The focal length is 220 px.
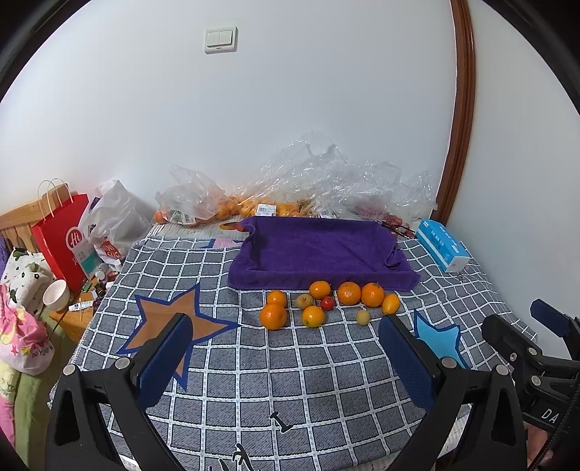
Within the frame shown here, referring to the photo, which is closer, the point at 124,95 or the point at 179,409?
the point at 179,409

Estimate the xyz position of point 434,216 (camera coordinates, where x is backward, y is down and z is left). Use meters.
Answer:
(-0.729, -0.140, -0.580)

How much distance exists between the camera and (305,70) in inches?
17.92

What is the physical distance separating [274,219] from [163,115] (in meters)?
0.457

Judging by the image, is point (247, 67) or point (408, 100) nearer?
point (247, 67)

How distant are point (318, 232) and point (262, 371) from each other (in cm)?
37.2

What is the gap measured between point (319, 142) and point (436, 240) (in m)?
0.417

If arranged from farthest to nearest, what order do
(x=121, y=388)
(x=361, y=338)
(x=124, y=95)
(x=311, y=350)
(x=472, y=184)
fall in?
(x=472, y=184)
(x=124, y=95)
(x=361, y=338)
(x=311, y=350)
(x=121, y=388)

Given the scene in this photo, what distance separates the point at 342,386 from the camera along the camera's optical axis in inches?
9.72

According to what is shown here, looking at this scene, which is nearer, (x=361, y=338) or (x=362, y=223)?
(x=361, y=338)

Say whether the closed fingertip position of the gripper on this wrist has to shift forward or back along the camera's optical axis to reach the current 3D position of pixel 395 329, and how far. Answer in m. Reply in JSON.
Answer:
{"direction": "back", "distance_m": 0.040}

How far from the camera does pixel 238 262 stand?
37.7cm

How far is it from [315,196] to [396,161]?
12.62 inches

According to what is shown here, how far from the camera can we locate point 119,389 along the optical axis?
0.154 feet

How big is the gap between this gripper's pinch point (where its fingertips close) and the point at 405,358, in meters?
0.074

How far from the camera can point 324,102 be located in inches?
20.25

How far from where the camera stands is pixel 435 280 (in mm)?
416

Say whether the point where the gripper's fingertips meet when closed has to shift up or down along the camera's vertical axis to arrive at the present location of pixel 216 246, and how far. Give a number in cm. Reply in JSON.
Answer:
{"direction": "up", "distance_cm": 4.6}

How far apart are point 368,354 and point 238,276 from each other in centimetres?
24.3

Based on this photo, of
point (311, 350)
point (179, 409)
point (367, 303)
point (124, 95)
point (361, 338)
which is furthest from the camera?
point (124, 95)

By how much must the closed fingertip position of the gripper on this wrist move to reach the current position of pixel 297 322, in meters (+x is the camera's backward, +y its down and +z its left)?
(-0.209, 0.076, -0.018)

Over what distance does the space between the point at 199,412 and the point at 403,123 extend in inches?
33.07

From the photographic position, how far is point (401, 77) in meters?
0.455

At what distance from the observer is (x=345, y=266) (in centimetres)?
45.4

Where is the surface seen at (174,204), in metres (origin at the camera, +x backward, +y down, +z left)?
(-0.418, -0.100, 0.233)

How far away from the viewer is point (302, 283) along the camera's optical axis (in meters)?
0.387

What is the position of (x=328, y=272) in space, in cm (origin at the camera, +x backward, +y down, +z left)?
(-38.4, 3.6, -7.4)
